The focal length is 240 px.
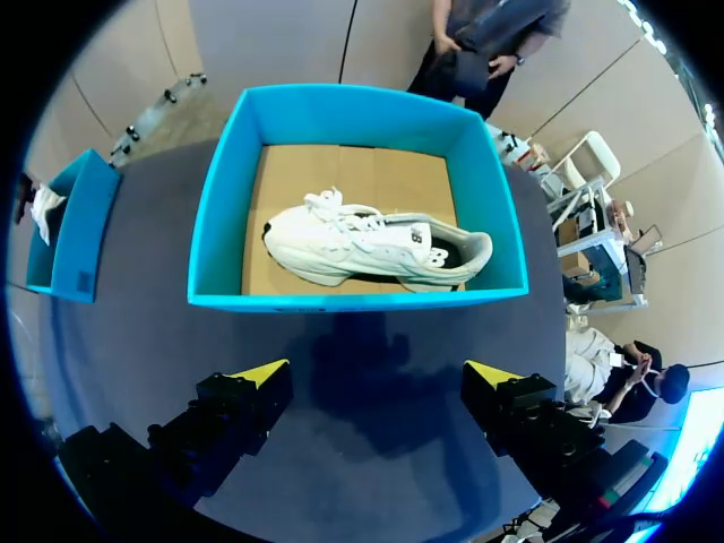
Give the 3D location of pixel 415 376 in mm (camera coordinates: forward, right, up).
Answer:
(343, 58, -151)

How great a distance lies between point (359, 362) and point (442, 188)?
0.34 m

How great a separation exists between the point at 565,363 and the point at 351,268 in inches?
22.04

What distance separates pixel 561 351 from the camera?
16.79 inches

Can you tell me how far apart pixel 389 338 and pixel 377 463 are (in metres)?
0.21

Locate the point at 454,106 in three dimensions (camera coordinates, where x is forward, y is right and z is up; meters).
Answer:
(0.293, 0.121, 0.273)

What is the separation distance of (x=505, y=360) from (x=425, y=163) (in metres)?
0.40

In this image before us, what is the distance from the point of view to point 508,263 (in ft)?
0.93

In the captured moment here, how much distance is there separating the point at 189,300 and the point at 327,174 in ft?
0.95

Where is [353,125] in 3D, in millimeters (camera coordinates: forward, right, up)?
(335, -40, 253)

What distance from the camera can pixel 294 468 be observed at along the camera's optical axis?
271 mm

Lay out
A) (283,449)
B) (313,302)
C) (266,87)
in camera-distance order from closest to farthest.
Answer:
(313,302) < (266,87) < (283,449)

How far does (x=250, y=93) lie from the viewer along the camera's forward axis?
225 mm

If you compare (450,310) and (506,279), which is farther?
(450,310)

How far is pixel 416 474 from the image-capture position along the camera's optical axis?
30.9cm

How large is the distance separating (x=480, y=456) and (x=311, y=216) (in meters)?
0.51

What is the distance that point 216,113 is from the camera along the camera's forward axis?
110.3 centimetres

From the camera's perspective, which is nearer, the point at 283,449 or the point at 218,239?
the point at 218,239

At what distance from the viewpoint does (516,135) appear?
157.2 cm

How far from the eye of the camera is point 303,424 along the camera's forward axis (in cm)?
29.3

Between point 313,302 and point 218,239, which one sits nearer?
point 313,302

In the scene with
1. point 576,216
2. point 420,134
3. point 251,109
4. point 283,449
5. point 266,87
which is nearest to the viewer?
point 266,87

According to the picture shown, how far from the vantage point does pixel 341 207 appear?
0.27 meters
